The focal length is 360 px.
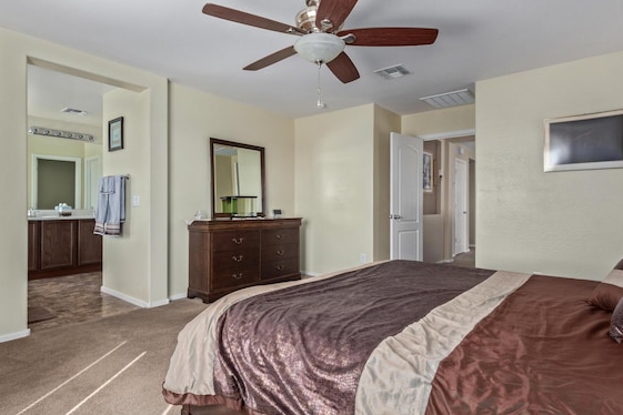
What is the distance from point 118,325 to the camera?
10.0 ft

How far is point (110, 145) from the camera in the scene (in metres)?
4.19

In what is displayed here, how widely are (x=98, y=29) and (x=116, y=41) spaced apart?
201 mm

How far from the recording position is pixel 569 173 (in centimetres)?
333

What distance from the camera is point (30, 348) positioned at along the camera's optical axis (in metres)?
2.56

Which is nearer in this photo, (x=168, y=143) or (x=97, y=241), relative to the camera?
(x=168, y=143)

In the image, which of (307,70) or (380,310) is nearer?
(380,310)

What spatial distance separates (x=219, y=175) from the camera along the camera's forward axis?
14.4 feet

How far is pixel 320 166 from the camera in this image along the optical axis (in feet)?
17.0

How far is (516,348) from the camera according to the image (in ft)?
3.48

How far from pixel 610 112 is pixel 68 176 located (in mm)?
7283

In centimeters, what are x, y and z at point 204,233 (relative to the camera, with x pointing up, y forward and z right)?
(-27, 379, -111)

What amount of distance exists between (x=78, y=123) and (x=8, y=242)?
12.5 feet

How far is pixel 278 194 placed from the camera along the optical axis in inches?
204

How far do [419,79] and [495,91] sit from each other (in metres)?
0.77

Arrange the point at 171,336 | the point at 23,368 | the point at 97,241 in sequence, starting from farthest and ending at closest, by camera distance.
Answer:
the point at 97,241
the point at 171,336
the point at 23,368

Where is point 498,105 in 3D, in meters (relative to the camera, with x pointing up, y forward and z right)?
(1.03, 3.70, 1.88)

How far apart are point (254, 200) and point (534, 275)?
336 centimetres

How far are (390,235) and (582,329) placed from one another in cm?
354

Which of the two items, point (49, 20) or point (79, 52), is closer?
point (49, 20)

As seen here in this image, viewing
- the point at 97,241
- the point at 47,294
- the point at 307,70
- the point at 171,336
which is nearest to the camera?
the point at 171,336

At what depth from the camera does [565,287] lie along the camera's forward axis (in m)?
1.89

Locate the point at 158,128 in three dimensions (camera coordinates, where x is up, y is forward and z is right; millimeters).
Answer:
(809, 3695, -1562)
